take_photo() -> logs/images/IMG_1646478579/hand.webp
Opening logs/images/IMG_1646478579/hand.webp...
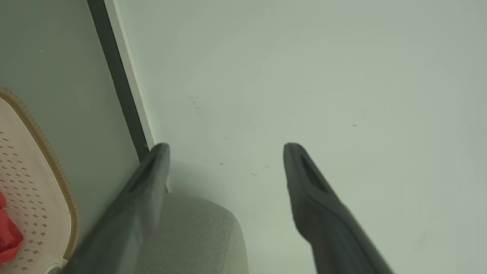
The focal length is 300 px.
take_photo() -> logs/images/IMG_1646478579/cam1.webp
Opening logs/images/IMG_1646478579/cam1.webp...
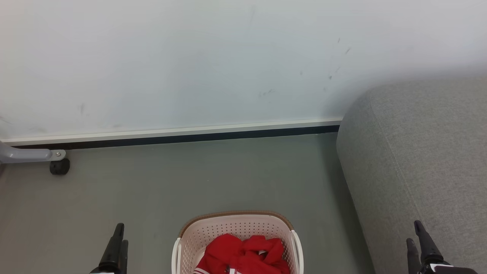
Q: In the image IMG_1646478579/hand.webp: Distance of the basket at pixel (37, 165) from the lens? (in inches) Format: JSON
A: {"estimate_in": 15.0}
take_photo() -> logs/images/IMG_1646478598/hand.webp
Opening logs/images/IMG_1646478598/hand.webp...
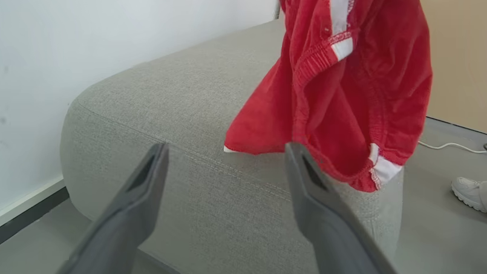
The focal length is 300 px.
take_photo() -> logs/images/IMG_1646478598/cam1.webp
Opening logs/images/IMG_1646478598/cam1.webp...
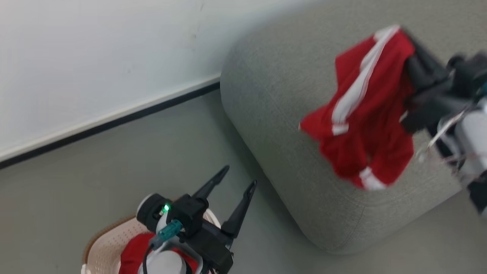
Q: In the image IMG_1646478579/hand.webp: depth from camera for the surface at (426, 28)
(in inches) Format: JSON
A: {"estimate_in": 22.4}
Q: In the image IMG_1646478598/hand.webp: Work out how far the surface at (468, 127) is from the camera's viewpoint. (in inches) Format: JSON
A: {"estimate_in": 55.6}
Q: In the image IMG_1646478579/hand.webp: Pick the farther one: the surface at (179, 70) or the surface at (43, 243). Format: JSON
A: {"estimate": "surface at (179, 70)"}
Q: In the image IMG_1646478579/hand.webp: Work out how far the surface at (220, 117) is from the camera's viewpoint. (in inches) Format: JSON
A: {"estimate_in": 28.8}
